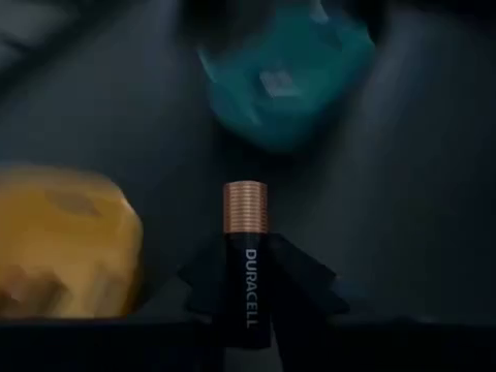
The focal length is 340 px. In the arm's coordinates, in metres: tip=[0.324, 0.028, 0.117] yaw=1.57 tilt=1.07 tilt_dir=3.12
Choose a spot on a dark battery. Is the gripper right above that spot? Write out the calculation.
Dark battery: pixel (247, 243)
Where the gripper would land: (243, 247)
Offset right in the picture ≈ 0.000 m
Offset up in the picture ≈ -0.004 m
Picture right, in the arm's axes = (cos(yaw), sin(yaw)) = (cos(1.57), sin(1.57)) = (0.001, 1.000)
Picture up, in the arm's axes = (-sin(yaw), cos(yaw)) = (-1.000, 0.001)
Move = offset right · picture right + offset up · picture up = 0.000 · (0.001, 1.000) + (-0.004) · (-1.000, 0.001) = (0.004, 0.000) m
Goal = tip + move = (0.324, 0.028) + (0.004, 0.000) = (0.328, 0.028) m
Distance to move = √(0.004² + 0.000²) = 0.004 m
Lined up (within 0.02 m)? 0.004 < 0.02, so yes
